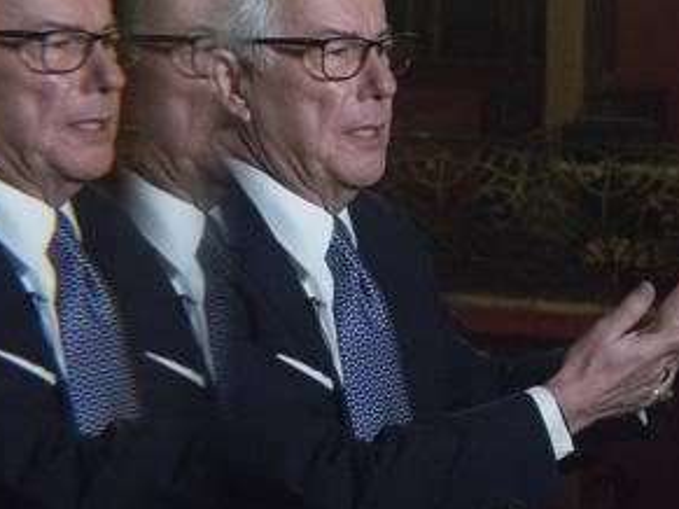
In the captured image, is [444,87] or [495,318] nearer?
[495,318]

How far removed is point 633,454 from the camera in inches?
347

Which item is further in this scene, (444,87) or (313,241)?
(444,87)

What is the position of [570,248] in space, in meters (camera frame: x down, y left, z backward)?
(-0.02, -0.89, -7.67)

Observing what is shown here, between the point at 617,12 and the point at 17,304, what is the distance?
25.7 feet

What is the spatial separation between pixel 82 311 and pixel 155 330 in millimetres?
64

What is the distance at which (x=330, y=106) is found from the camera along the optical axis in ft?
5.67

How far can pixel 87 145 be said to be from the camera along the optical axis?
4.33 feet

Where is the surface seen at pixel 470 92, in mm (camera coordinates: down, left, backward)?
(-747, -602, -9213)

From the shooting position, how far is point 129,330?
1446 mm

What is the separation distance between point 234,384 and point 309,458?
9 cm

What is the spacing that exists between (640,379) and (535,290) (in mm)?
5916

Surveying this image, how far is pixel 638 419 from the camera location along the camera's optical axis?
2023 mm

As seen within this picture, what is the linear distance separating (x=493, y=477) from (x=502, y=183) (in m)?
6.38

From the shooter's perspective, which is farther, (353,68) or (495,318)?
(495,318)

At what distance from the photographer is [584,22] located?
8.79 m

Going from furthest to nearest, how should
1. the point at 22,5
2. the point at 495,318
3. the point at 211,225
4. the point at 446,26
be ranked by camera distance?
the point at 446,26, the point at 495,318, the point at 211,225, the point at 22,5

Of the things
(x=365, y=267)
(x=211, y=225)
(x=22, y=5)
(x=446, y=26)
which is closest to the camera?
(x=22, y=5)

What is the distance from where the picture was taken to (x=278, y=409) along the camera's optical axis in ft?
5.44

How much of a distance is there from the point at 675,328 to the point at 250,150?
0.40 meters

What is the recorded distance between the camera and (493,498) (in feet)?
5.57

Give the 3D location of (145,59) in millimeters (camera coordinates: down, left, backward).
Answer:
(-134, 133, -1376)

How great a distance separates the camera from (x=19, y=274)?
1369 mm
